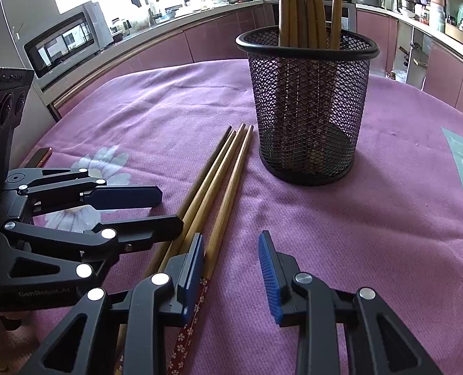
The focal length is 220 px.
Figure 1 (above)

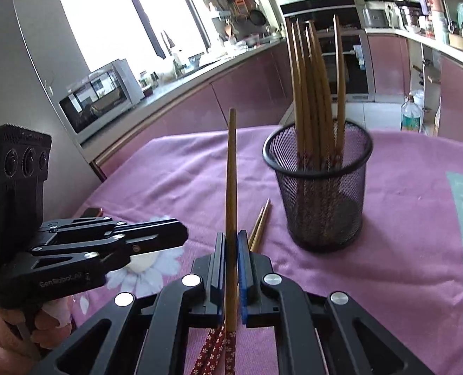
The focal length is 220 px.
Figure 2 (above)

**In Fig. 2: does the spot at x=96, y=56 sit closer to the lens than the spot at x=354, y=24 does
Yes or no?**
yes

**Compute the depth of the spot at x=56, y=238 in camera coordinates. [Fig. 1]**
I'd say 74 millimeters.

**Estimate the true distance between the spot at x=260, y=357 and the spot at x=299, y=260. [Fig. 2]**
My estimate is 93 millimeters.

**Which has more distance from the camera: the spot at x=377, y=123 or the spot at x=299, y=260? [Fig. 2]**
The spot at x=377, y=123 is the farther one.

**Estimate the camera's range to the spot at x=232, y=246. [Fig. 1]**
Roughly 127 millimeters from the viewpoint.

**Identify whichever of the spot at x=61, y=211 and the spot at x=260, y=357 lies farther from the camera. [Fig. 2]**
My answer is the spot at x=61, y=211.

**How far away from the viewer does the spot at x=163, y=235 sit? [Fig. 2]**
It's roughly 137 millimeters from the lens.

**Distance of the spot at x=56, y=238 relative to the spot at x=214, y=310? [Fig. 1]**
Approximately 89 millimeters.

